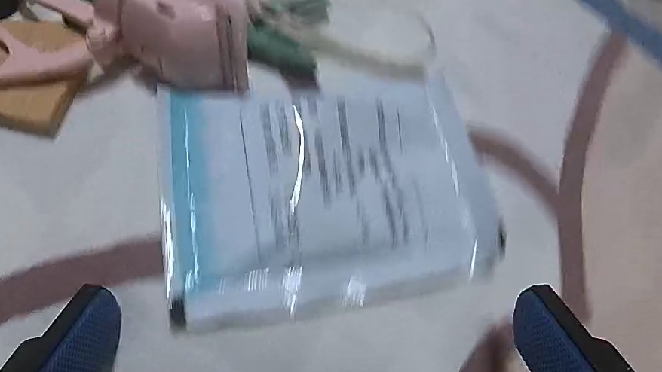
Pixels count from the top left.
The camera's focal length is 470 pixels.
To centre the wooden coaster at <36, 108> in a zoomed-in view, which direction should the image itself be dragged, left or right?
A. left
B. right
B. right
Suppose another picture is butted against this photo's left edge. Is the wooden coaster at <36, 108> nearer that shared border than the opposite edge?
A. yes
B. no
A. yes
